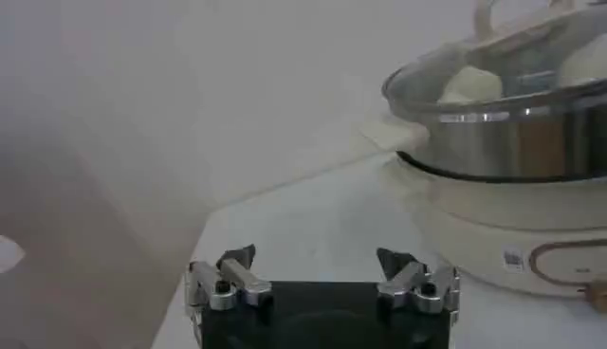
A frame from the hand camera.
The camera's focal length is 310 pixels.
The spot at pixel (587, 183) or the spot at pixel (340, 82), which one's closer? Answer: Closer: the spot at pixel (587, 183)
Say which is nearer to the lens: the spot at pixel (390, 82) or the spot at pixel (50, 237). Answer: the spot at pixel (390, 82)
distance from camera to the spot at pixel (217, 83)? Answer: Looks like 0.666 m.
Find the depth of the spot at pixel (437, 130). Answer: That's 0.268 m.
What's the length of the vector from the spot at pixel (437, 130) to the spot at pixel (340, 82)? Answer: About 0.430 m, straight-line.
